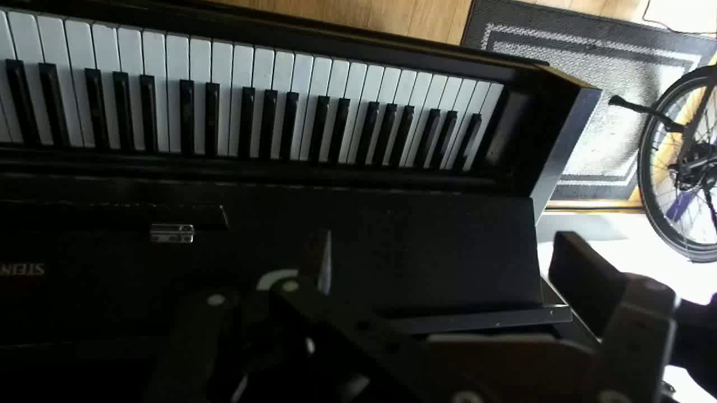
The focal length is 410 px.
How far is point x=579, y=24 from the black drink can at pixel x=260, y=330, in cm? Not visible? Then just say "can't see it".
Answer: can't see it
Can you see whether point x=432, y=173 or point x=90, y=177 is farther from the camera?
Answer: point x=432, y=173
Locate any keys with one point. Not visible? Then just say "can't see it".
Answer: x=252, y=107
